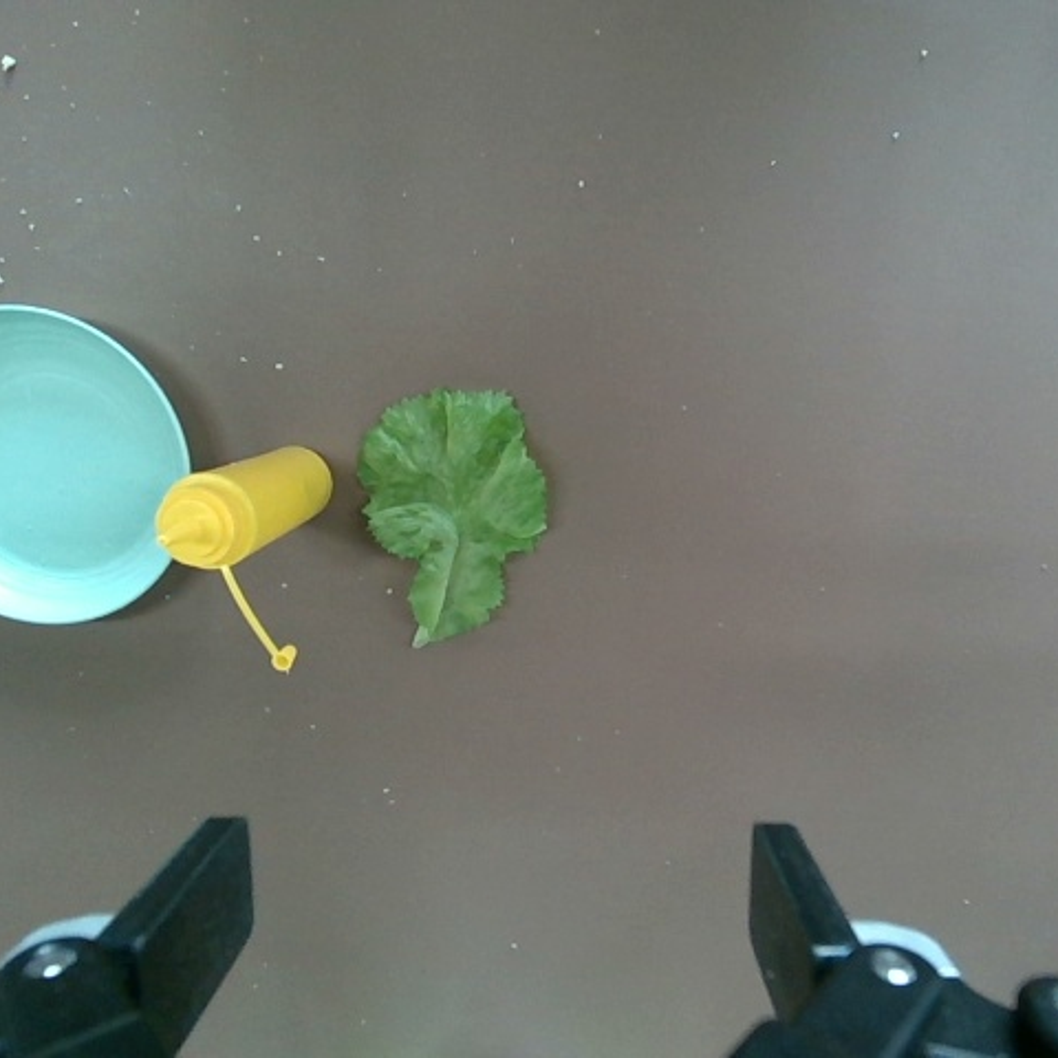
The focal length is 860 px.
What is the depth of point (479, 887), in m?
0.609
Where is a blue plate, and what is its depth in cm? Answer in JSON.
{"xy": [27, 450], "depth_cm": 54.1}
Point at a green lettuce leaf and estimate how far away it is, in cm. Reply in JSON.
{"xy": [450, 474], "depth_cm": 53.4}
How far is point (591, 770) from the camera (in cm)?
58.8
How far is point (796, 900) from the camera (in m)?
0.120
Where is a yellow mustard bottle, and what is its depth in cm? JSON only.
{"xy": [219, 516], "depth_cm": 39.8}
